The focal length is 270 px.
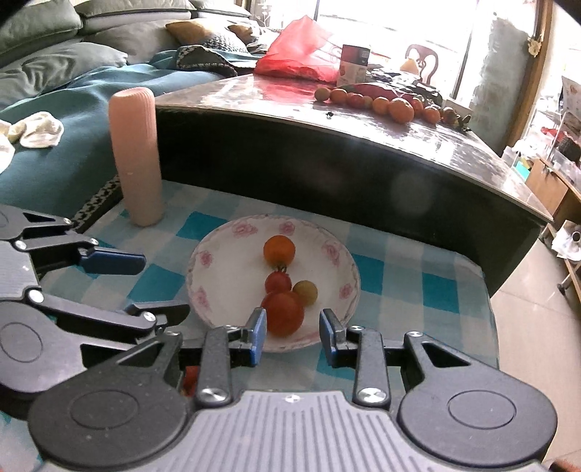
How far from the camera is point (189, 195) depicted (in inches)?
16.03

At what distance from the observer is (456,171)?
269 millimetres

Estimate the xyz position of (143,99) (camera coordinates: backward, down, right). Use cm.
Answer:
(-22.9, -16.7, -16.3)

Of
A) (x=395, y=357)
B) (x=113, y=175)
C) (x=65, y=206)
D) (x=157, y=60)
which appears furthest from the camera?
(x=157, y=60)

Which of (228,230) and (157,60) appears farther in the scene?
(157,60)

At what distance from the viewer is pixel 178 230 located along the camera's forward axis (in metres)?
0.35

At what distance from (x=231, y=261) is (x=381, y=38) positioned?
3.58 metres

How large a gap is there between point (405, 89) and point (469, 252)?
17.99 inches

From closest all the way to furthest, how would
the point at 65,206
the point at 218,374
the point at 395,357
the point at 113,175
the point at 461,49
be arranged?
the point at 218,374
the point at 395,357
the point at 65,206
the point at 113,175
the point at 461,49

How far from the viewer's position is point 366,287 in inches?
12.41

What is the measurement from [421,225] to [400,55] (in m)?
3.50

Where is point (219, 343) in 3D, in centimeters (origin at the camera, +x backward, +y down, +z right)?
(-8.5, 3.1, -2.4)

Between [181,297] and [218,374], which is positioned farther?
[181,297]

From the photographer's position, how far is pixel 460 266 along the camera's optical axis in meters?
0.35

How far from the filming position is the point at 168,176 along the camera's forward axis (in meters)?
0.42

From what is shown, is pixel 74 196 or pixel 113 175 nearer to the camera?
pixel 74 196

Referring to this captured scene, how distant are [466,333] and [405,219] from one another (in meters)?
0.17

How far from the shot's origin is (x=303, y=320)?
0.27 m

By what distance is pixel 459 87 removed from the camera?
1.81 metres

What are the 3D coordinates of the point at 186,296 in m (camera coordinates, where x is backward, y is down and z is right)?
(-0.279, 0.049, -0.116)

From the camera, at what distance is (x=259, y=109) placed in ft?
1.03

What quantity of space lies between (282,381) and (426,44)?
390.1 cm

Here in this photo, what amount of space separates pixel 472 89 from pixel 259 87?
2547 mm
